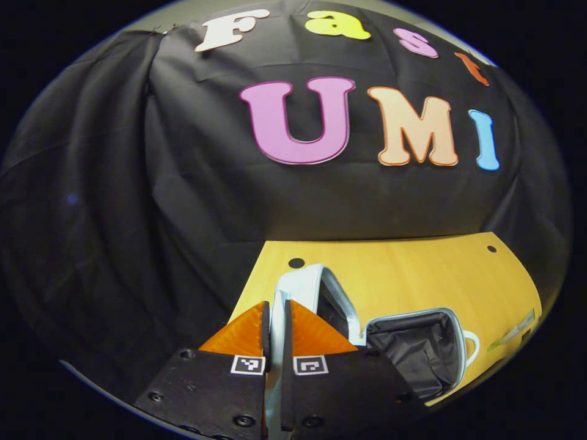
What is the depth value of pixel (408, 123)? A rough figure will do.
Around 24 centimetres.
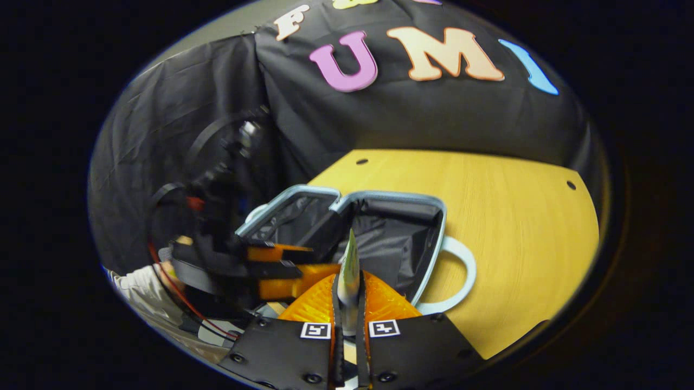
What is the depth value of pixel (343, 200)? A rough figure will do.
Around 44 centimetres.
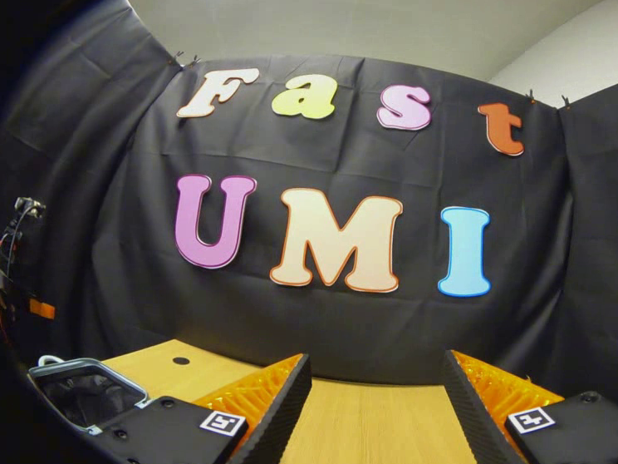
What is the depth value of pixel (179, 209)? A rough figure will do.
Around 81 centimetres.
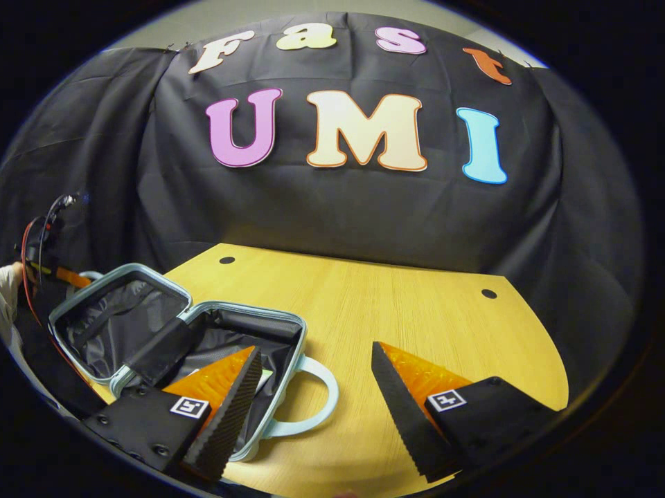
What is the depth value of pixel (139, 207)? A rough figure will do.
Around 75 centimetres.
